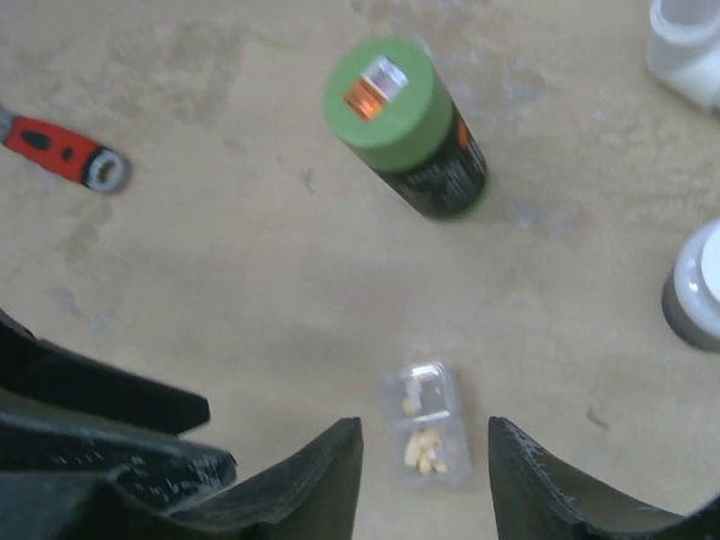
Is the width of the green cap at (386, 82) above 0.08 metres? no
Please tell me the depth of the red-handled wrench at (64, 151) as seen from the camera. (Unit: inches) around 16.0 inches
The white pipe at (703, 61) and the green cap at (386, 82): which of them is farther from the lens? the white pipe
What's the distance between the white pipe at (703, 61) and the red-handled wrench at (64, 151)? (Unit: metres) around 0.442 metres
